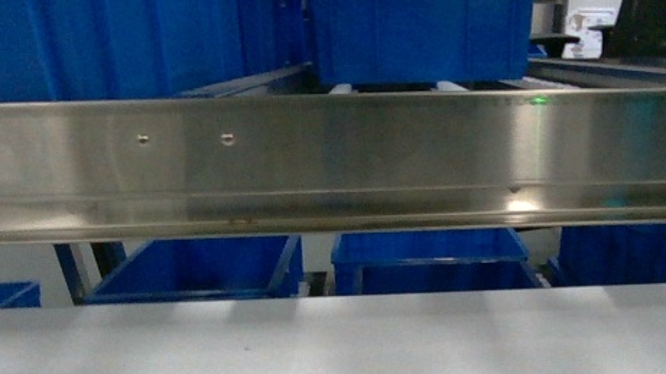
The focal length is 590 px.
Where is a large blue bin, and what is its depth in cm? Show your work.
Location: (452, 19)
Endpoints: (310, 22), (529, 17)
Size in the image = √((529 − 310)² + (22 − 17)²) = 219 px
Physical size ≈ 31.5 cm
Distance from the camera = focal length × physical size ÷ size in the image = 590 × 31.5 ÷ 219 = 84.9 cm
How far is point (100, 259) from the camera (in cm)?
117.7
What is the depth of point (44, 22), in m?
0.387
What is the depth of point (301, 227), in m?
0.437
